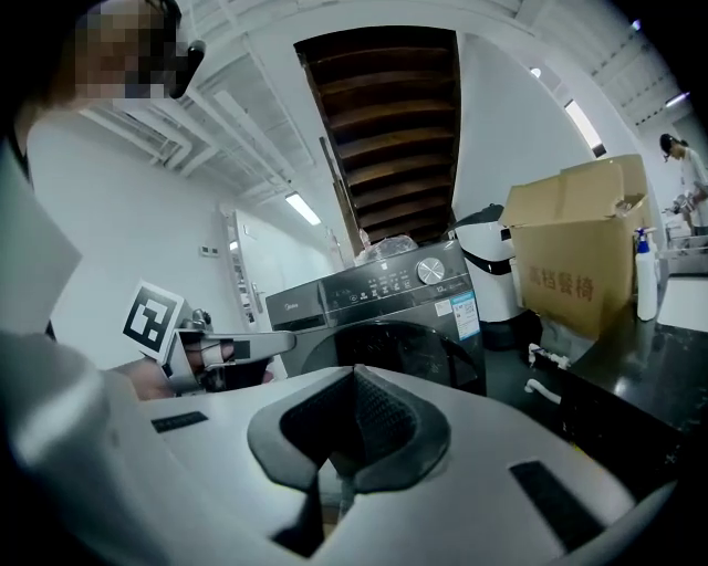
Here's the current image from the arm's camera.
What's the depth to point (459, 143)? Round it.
123 cm
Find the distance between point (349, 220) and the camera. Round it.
213 cm
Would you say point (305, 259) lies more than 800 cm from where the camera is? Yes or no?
no
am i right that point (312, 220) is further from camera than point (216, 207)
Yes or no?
yes
